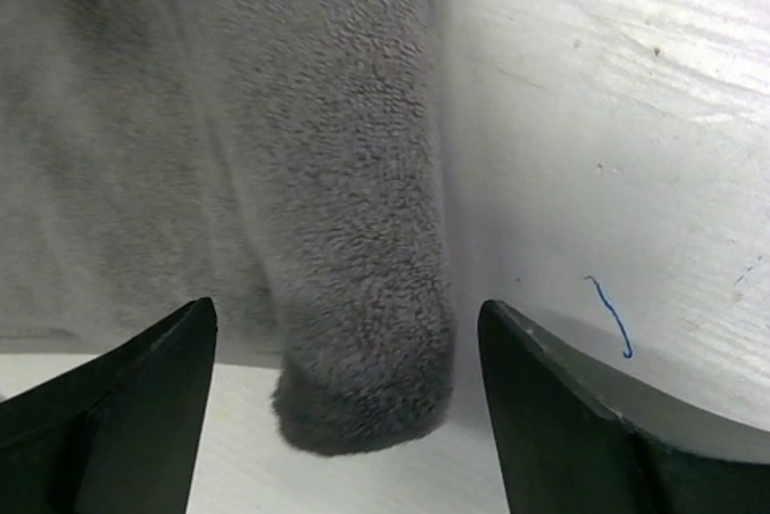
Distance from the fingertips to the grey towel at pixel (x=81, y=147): ten centimetres.
